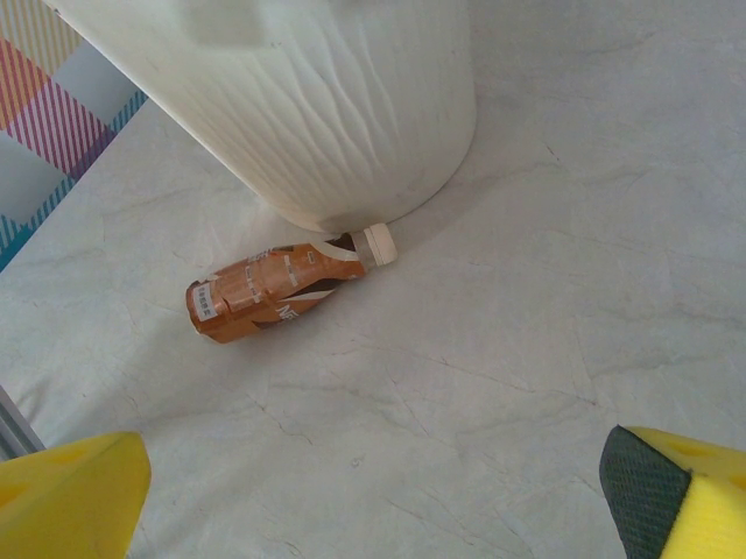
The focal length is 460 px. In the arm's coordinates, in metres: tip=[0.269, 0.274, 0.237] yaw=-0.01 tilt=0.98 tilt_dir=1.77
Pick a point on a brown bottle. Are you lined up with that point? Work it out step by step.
Brown bottle: pixel (274, 291)
Where the gripper would land, going straight down: (485, 498)
Offset right in the image ~ -0.130 m
Offset up in the image ~ 0.141 m
Image right, in the arm's axes = (cos(yaw), sin(yaw)) = (cos(-0.01), sin(-0.01)) = (1.000, -0.010)
Image up, in the arm's axes = (-sin(yaw), cos(yaw)) = (0.010, 1.000)
Move = offset right * image right + offset up * image up = -0.130 * (1.000, -0.010) + 0.141 * (0.010, 1.000) = (-0.129, 0.142) m
New position = tip + move = (0.269, 0.274) + (-0.129, 0.142) = (0.140, 0.416) m
Length of the move = sqrt((-0.129)**2 + 0.142**2) = 0.192 m
Lined up (within 0.02 m)? 0.192 >= 0.02, so no
